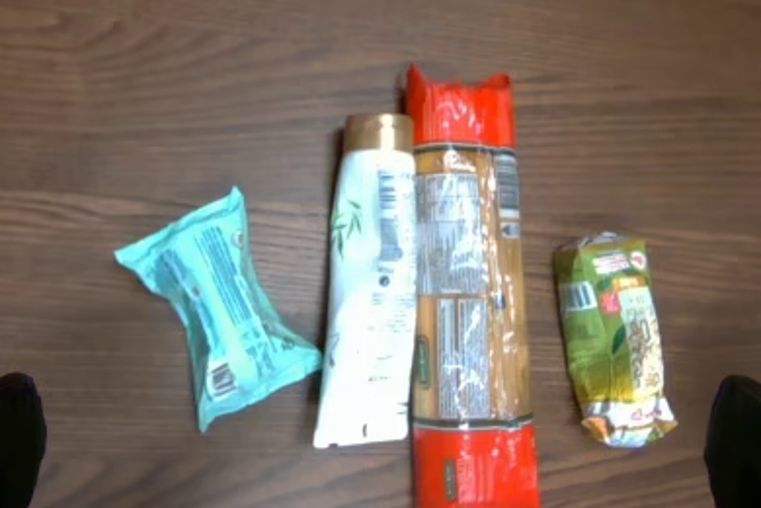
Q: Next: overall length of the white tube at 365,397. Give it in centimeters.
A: 20.8
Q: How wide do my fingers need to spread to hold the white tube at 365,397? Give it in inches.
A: 2.1
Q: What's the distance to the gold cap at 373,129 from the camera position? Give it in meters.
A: 0.416
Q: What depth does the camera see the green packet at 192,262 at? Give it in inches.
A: 15.1
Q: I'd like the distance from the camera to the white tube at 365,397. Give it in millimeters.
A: 395
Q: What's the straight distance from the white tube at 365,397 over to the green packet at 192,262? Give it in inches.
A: 5.3
